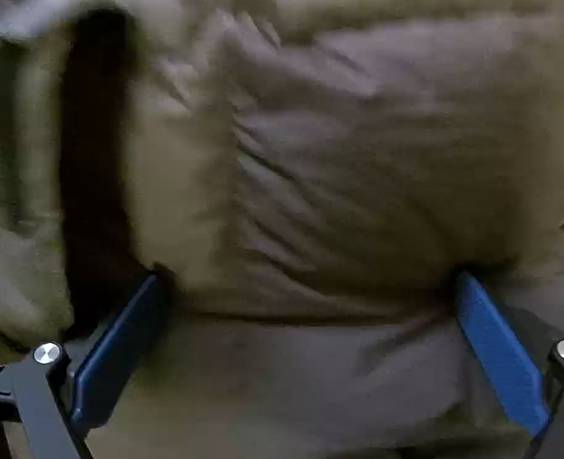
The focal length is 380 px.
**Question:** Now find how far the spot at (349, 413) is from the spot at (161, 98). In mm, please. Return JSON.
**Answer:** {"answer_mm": 107}

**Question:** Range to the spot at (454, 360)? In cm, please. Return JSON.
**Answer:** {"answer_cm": 10}

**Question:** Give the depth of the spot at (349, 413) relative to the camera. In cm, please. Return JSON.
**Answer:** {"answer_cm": 10}

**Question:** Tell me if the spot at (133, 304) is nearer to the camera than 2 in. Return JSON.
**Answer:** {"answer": false}

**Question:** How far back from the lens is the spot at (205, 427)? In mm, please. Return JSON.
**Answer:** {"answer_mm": 109}

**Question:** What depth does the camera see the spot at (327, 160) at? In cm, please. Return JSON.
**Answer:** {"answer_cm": 10}

